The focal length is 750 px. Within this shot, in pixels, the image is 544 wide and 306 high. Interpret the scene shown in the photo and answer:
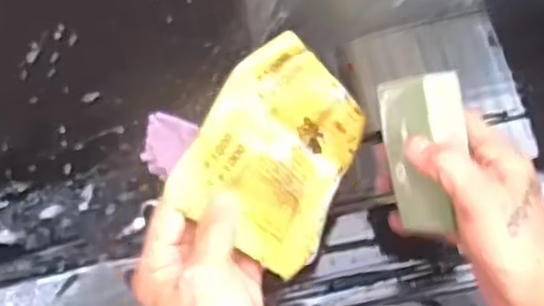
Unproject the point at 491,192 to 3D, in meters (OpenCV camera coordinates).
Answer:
(0.125, 0.022, 0.420)

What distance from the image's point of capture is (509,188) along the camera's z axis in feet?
1.392

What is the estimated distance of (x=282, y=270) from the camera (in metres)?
0.489

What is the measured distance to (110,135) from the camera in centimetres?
66.0

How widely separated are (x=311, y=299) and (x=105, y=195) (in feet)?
0.622

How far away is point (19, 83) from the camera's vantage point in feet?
2.248

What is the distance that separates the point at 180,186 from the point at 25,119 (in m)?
0.271

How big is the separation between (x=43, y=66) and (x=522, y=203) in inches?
17.90

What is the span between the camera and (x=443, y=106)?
45.8 cm

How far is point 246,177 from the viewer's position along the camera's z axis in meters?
0.475

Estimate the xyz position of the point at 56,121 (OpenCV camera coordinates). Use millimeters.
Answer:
(-188, -29, 669)

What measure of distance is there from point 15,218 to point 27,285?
5.9 centimetres

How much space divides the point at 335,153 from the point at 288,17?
208mm

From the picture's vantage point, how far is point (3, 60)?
698 mm

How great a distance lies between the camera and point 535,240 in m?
0.411

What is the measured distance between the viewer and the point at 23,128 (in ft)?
2.191

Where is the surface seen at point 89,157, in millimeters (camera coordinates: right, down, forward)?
(-155, 3, 652)

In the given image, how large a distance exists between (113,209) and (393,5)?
0.319 meters
